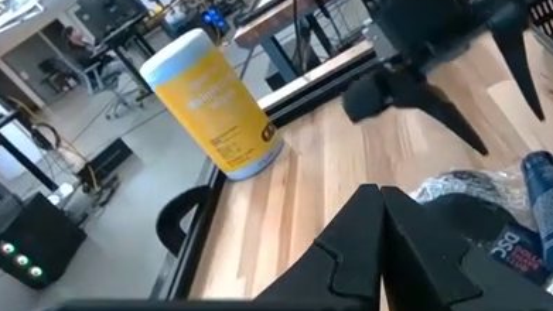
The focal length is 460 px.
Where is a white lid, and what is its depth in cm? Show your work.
Location: (190, 47)
Edge pixels: (146, 79), (207, 34)
Apparent size = sqrt((207 - 146)^2 + (79 - 34)^2) = 76 px
Real size: about 10.7 cm
Distance from the camera = focal length * real size / apparent size = 460 * 10.7 / 76 = 64.8 cm
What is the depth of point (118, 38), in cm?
542.9
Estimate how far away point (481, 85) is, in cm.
55.7
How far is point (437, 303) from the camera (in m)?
0.06
